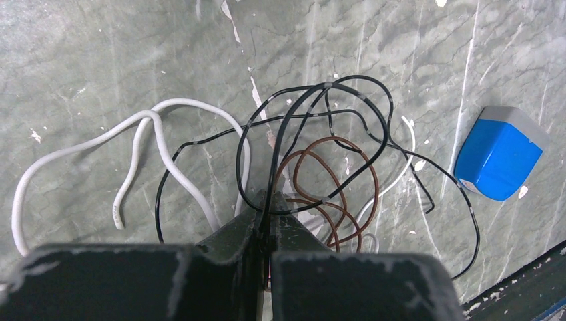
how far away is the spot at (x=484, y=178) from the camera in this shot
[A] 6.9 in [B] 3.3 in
[A]

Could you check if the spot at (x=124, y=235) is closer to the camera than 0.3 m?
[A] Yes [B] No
[A]

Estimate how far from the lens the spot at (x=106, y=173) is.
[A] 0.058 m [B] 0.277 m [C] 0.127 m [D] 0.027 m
[C]

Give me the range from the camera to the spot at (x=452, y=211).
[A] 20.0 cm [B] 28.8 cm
[A]

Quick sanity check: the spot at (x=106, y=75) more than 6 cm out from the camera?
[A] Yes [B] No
[A]

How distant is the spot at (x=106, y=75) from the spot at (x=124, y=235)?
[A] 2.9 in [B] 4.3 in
[A]

